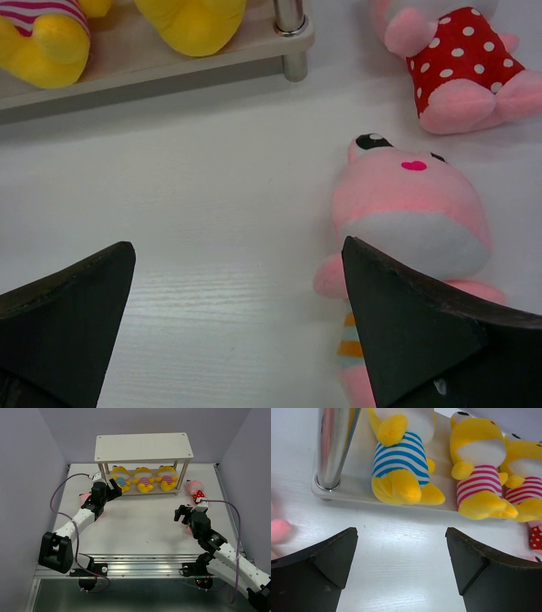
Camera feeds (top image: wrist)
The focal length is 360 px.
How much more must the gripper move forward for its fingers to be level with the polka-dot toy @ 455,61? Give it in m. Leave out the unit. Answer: 0.176
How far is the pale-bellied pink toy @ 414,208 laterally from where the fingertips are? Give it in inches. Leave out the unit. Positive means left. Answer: -4.1
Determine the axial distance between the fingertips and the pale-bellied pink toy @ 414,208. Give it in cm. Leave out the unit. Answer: 5.4
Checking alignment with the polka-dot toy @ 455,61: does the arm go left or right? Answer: right
